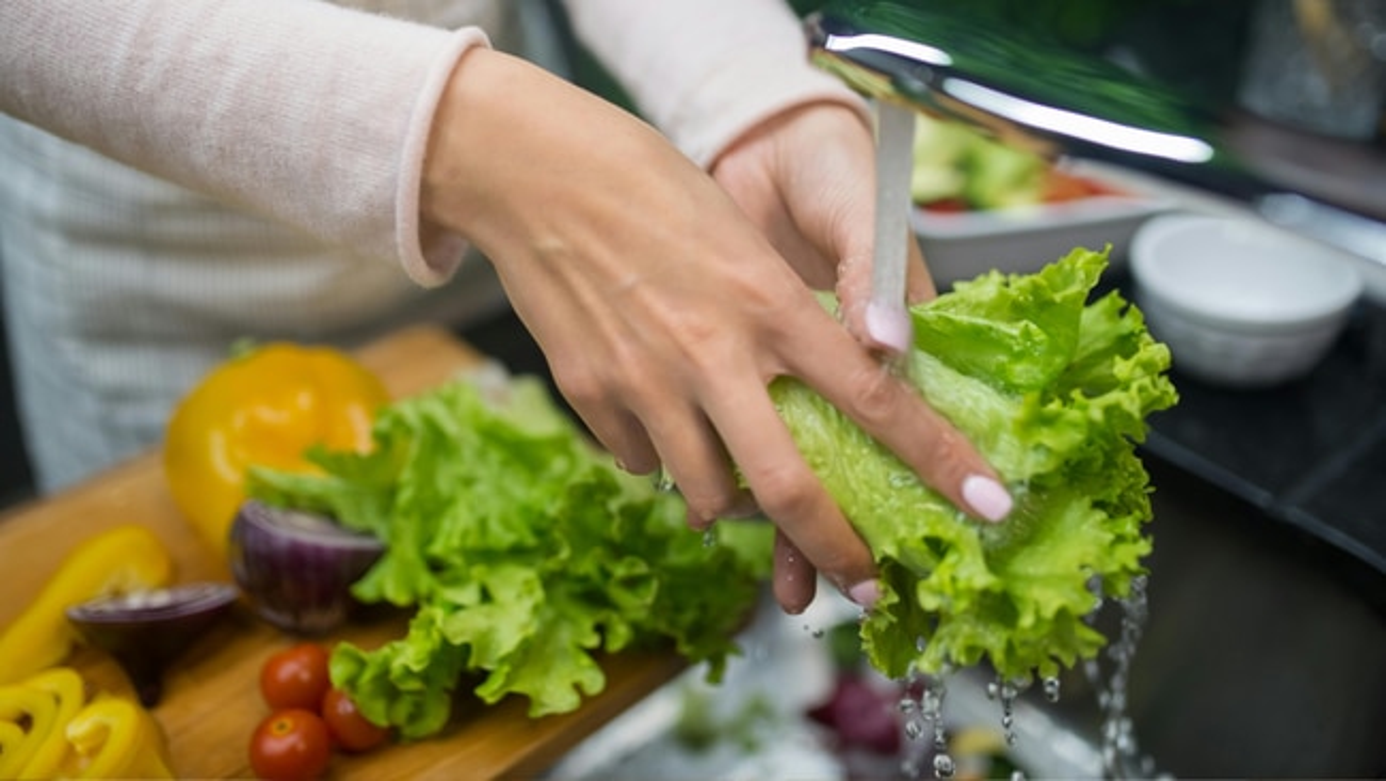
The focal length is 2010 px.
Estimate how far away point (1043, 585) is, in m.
0.612
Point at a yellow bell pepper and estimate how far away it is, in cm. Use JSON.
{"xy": [263, 425], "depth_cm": 81.9}
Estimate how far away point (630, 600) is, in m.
0.753
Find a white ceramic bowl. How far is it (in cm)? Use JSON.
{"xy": [1239, 297], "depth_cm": 97.2}
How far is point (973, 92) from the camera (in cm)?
52.8
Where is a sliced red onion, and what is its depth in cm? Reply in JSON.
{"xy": [299, 566], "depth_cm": 76.1}
